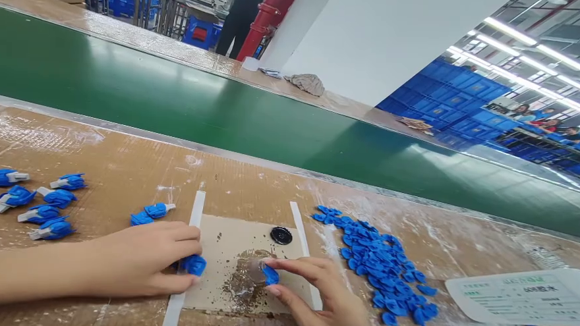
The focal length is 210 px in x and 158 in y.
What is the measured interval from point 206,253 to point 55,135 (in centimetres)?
33.9

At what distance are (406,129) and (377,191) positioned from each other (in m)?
1.03

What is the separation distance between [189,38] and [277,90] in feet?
8.33

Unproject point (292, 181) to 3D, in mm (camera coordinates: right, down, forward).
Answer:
(0, 52, 467)

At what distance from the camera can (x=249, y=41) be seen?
163.9 cm

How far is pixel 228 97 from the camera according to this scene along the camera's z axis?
196.7 cm

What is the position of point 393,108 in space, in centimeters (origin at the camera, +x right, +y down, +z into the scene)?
(76.5, -57.6, 213.5)

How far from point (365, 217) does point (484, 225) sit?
1.525 ft

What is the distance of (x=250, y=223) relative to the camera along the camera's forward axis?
0.32 m

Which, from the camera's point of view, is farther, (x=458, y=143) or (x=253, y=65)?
(x=458, y=143)

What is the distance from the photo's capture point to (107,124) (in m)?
0.31

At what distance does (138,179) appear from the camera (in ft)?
0.87

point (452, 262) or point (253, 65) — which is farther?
point (253, 65)

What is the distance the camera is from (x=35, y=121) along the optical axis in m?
0.23

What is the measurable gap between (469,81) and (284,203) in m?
1.97

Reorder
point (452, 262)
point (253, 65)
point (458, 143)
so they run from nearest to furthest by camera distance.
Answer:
point (452, 262), point (253, 65), point (458, 143)

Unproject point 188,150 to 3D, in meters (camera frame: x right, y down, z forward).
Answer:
(-0.193, -0.035, 0.373)

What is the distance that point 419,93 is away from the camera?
1974 millimetres

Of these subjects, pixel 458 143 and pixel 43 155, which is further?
pixel 458 143

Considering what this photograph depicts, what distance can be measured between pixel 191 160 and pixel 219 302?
0.902 feet

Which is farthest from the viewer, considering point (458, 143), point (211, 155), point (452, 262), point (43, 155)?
point (458, 143)

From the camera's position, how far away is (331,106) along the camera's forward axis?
1179mm

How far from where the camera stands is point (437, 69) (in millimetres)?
1991
